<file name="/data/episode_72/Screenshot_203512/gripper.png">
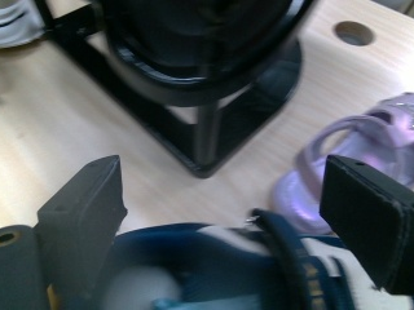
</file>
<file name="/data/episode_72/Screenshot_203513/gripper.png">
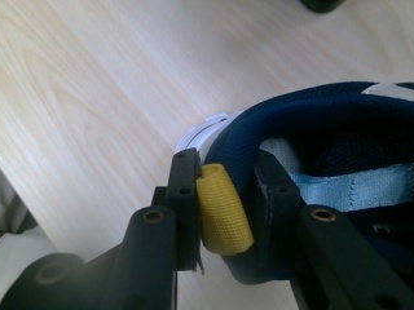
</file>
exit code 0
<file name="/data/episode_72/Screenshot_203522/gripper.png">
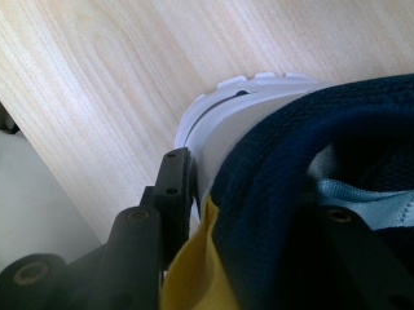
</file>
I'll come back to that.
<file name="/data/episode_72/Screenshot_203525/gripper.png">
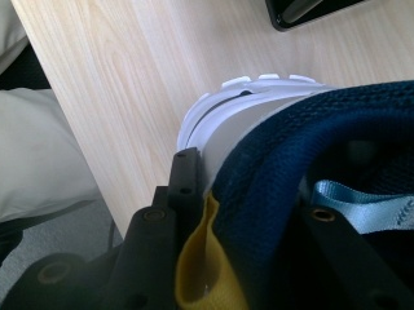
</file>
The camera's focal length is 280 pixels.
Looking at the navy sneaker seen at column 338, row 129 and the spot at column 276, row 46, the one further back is the spot at column 276, row 46.
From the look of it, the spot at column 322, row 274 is 6.0 centimetres from the camera.
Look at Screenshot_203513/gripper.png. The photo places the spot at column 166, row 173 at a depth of 18.4 centimetres.
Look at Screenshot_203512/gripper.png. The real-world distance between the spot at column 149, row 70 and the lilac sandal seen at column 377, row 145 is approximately 19.1 centimetres.
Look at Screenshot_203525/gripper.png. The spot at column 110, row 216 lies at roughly 100.5 centimetres from the camera.
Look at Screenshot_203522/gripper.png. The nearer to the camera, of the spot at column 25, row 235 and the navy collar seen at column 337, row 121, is the navy collar seen at column 337, row 121.
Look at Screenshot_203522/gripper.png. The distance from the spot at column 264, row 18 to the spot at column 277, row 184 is 9.1 centimetres.
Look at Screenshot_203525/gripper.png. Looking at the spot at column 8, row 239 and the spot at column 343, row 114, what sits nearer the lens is the spot at column 343, row 114.
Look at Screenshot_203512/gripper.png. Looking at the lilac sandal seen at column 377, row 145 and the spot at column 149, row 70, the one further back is the lilac sandal seen at column 377, row 145.
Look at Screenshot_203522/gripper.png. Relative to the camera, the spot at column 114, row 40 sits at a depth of 14.4 centimetres.
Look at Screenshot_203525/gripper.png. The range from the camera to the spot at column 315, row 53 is 29.4 centimetres.
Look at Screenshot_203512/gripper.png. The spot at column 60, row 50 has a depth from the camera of 30.5 centimetres.
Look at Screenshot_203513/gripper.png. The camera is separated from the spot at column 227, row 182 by 8.4 centimetres.
